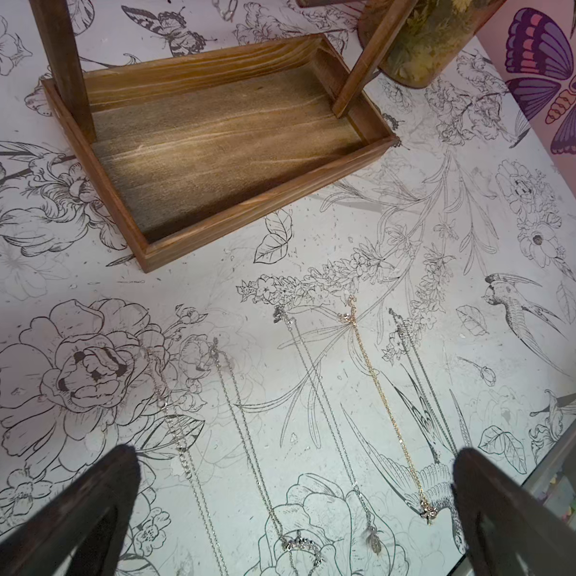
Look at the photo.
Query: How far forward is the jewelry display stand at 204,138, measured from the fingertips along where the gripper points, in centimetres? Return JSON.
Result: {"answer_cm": 28.0}
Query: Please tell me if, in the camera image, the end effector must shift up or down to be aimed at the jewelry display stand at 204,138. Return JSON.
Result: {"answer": "up"}
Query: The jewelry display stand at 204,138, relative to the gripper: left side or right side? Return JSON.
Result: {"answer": "left"}
